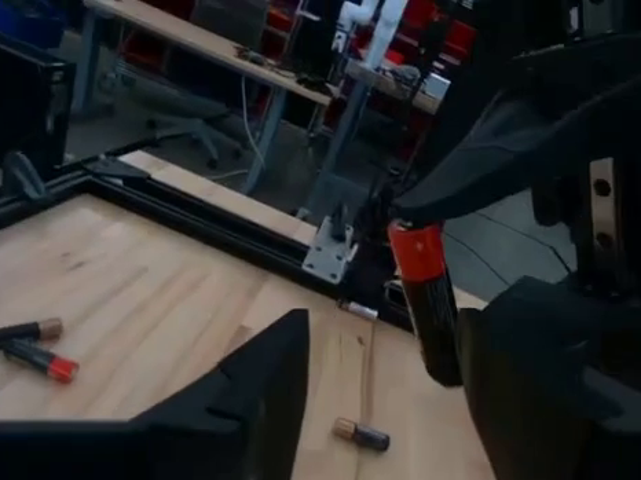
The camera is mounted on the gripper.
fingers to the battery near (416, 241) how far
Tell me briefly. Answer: My estimate: 2.7 cm.
